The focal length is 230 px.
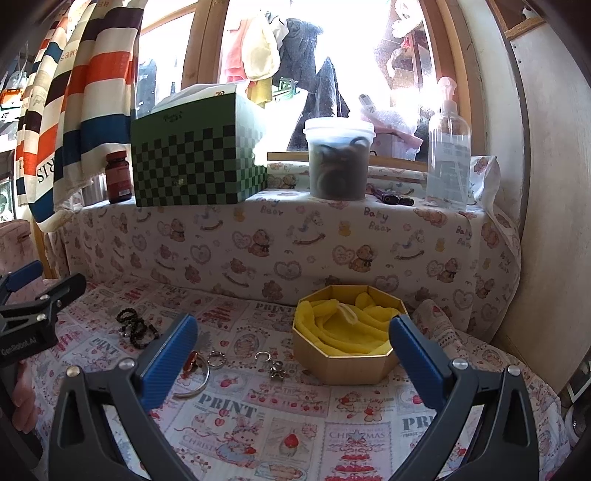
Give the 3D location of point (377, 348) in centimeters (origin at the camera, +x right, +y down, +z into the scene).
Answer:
(7.8, 9.2, 18.6)

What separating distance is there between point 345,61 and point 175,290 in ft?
2.892

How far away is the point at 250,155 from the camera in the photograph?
0.277m

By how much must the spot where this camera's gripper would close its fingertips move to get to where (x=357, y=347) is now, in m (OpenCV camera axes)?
(0.061, 0.058, 0.070)

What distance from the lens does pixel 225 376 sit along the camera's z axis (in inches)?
7.37

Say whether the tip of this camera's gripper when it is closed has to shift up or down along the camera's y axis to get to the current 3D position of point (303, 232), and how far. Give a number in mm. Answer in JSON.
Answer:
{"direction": "up", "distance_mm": 58}

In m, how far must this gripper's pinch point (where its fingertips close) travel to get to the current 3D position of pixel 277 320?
0.157

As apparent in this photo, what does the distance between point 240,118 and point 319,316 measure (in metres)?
0.246

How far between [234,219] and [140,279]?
245mm

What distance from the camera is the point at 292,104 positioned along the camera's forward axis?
67.9 centimetres

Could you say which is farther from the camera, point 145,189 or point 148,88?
point 148,88

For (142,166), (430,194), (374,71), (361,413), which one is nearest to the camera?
(361,413)

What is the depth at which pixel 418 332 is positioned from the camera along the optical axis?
8.3 centimetres

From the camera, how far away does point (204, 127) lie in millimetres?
220

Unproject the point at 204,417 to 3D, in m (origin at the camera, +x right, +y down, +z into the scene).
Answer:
(-0.074, 0.139, 0.139)

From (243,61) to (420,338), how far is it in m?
0.797

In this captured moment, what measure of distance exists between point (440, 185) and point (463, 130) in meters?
0.101

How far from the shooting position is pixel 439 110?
265mm

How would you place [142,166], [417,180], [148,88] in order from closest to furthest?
[142,166], [417,180], [148,88]

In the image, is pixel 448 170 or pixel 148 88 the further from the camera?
pixel 148 88

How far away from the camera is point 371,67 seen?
63.5 cm

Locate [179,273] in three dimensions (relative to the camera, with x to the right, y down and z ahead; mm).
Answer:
(-188, 38, 338)

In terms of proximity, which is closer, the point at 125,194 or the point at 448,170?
the point at 448,170

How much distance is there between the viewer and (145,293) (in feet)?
1.038

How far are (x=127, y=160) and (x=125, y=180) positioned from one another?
0.046 m

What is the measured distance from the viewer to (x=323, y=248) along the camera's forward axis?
0.282 metres

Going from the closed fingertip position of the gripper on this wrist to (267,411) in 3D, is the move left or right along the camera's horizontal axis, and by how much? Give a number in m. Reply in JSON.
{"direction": "left", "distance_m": 0.023}
